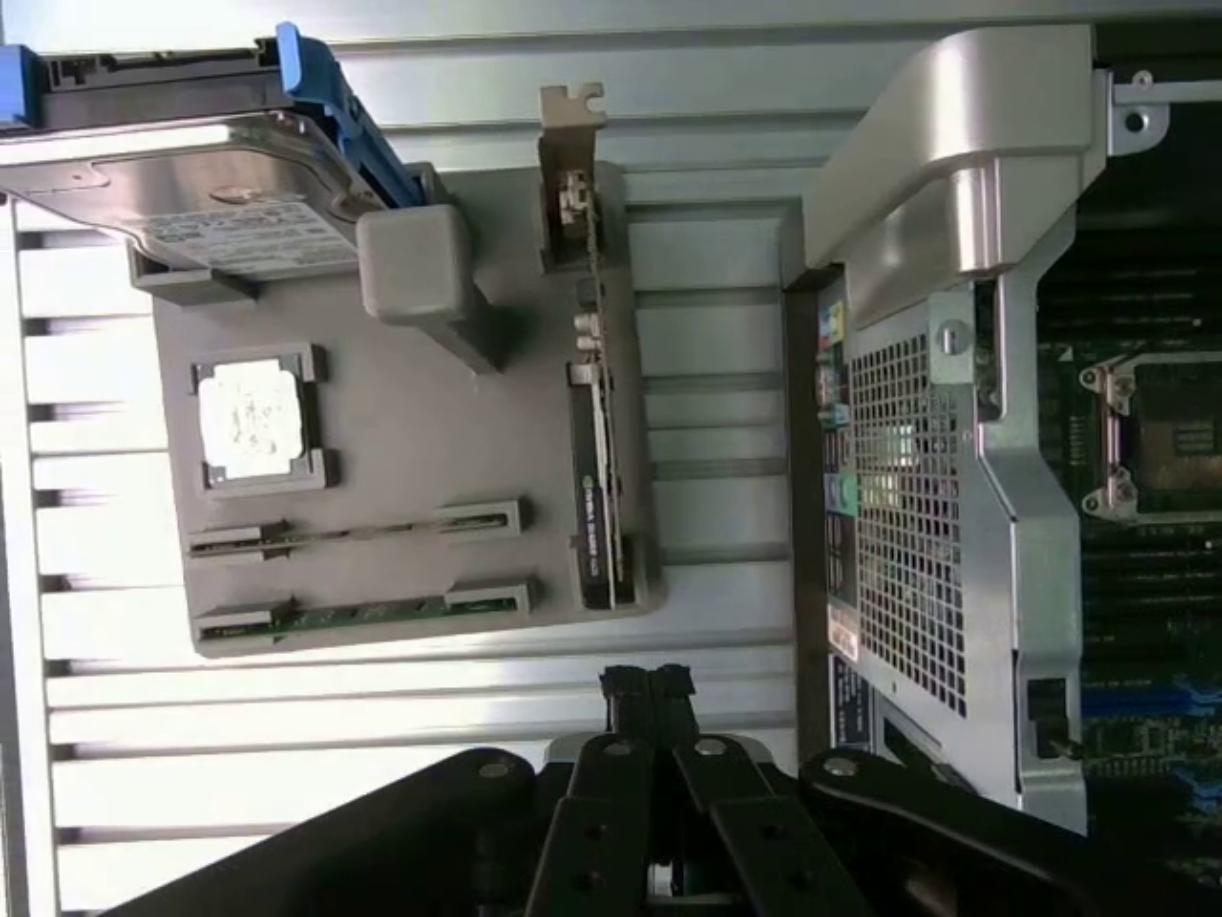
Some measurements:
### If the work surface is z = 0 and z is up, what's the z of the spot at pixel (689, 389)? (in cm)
0.0

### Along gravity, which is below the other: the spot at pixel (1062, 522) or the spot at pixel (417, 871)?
spot at pixel (1062, 522)

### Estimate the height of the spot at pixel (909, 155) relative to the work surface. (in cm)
15.3

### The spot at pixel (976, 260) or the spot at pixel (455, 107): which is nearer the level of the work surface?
spot at pixel (455, 107)

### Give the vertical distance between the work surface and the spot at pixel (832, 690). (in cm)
1.7

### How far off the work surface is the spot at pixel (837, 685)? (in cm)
1.8

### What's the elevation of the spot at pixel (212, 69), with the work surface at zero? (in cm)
15.7

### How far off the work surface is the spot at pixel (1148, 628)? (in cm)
1.8

